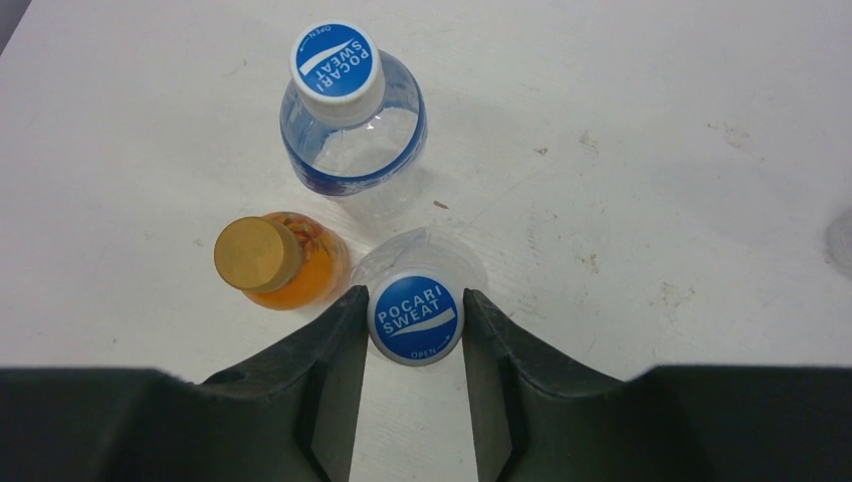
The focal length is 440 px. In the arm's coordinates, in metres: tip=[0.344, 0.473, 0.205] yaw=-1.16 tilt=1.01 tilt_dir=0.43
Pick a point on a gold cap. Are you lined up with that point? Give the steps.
Gold cap: at (251, 253)
Where the gripper would land, going straight down: (413, 293)
Gap right in the image: about -0.086 m
Gap up in the image: about 0.021 m
Image right, in the arm's axes = (cos(yaw), sin(yaw)) = (cos(-1.16), sin(-1.16)) = (0.399, -0.917)
Image up, in the arm's axes = (-sin(yaw), cos(yaw)) = (0.917, 0.399)
Move = gap right * image right + gap up * image up = -0.086 * (0.399, -0.917) + 0.021 * (0.917, 0.399) = (-0.015, 0.087) m
Goal = tip + move = (0.344, 0.473) + (-0.015, 0.087) = (0.329, 0.560) m
Length of the move = sqrt((-0.015)^2 + 0.087^2) = 0.088 m
Lined up (within 0.02 m)? 0.088 >= 0.02, so no
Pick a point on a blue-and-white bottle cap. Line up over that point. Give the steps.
Blue-and-white bottle cap: at (415, 318)
Where the gripper would land, going straight down: (413, 293)
Gap right in the image: about 0.001 m
Gap up in the image: about -0.008 m
Image right, in the arm's axes = (cos(yaw), sin(yaw)) = (cos(-1.16), sin(-1.16)) = (0.399, -0.917)
Image up, in the arm's axes = (-sin(yaw), cos(yaw)) = (0.917, 0.399)
Move = gap right * image right + gap up * image up = 0.001 * (0.399, -0.917) + (-0.008) * (0.917, 0.399) = (-0.007, -0.004) m
Goal = tip + move = (0.344, 0.473) + (-0.007, -0.004) = (0.337, 0.469) m
Length of the move = sqrt((-0.007)^2 + (-0.004)^2) = 0.008 m
Lined up already (within 0.02 m)? 0.008 < 0.02, so yes
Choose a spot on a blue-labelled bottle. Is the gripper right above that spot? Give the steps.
Blue-labelled bottle: at (353, 150)
Where the gripper would land, going straight down: (413, 293)
Gap right in the image: about -0.025 m
Gap up in the image: about 0.057 m
Image right, in the arm's axes = (cos(yaw), sin(yaw)) = (cos(-1.16), sin(-1.16)) = (0.399, -0.917)
Image up, in the arm's axes = (-sin(yaw), cos(yaw)) = (0.917, 0.399)
Move = gap right * image right + gap up * image up = -0.025 * (0.399, -0.917) + 0.057 * (0.917, 0.399) = (0.042, 0.046) m
Goal = tip + move = (0.344, 0.473) + (0.042, 0.046) = (0.386, 0.519) m
Length of the move = sqrt(0.042^2 + 0.046^2) = 0.062 m
Lined up (within 0.02 m)? 0.062 >= 0.02, so no
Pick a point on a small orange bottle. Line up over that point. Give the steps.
Small orange bottle: at (301, 271)
Where the gripper would land, going straight down: (413, 293)
Gap right in the image: about -0.068 m
Gap up in the image: about 0.014 m
Image right, in the arm's axes = (cos(yaw), sin(yaw)) = (cos(-1.16), sin(-1.16)) = (0.399, -0.917)
Image up, in the arm's axes = (-sin(yaw), cos(yaw)) = (0.917, 0.399)
Move = gap right * image right + gap up * image up = -0.068 * (0.399, -0.917) + 0.014 * (0.917, 0.399) = (-0.014, 0.068) m
Goal = tip + move = (0.344, 0.473) + (-0.014, 0.068) = (0.330, 0.541) m
Length of the move = sqrt((-0.014)^2 + 0.068^2) = 0.069 m
Lined up already (within 0.02 m)? 0.069 >= 0.02, so no
